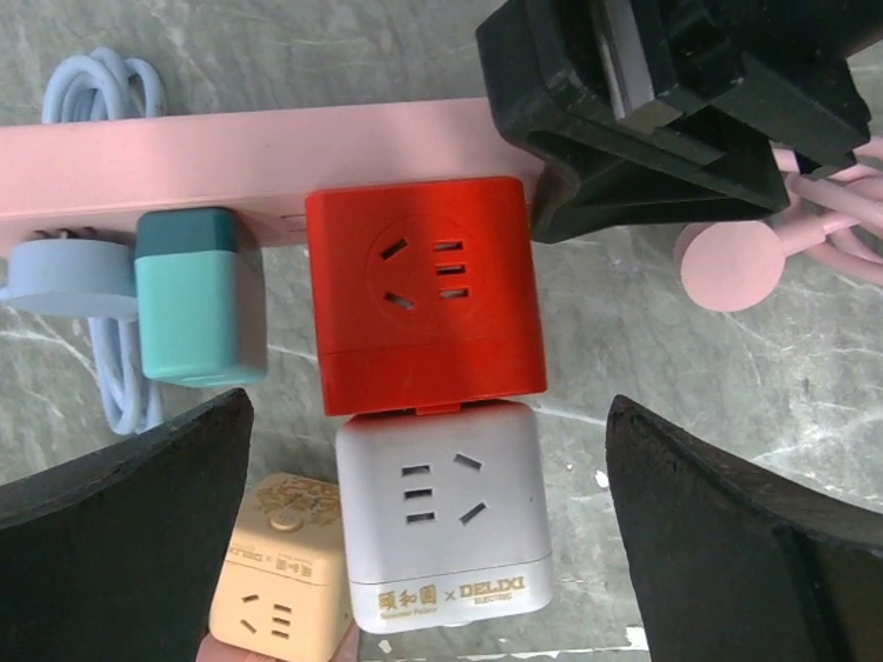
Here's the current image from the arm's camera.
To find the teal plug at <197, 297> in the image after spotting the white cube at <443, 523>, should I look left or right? Left.
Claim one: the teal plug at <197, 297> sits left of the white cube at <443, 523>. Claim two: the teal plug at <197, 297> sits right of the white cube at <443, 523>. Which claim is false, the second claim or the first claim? The second claim.
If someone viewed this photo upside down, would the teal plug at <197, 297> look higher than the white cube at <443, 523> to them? No.
